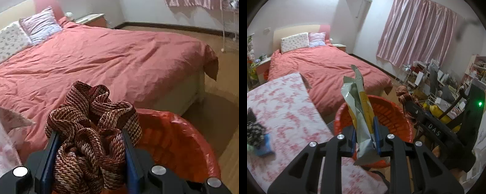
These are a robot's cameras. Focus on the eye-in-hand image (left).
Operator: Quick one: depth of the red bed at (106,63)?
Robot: 107.4 centimeters
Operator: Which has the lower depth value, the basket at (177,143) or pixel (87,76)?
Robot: the basket at (177,143)
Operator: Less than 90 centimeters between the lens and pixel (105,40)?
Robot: no
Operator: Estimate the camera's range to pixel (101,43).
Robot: 137.8 centimeters
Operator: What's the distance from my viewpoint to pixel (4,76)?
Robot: 144.6 centimeters
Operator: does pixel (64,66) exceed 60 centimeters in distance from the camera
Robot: yes
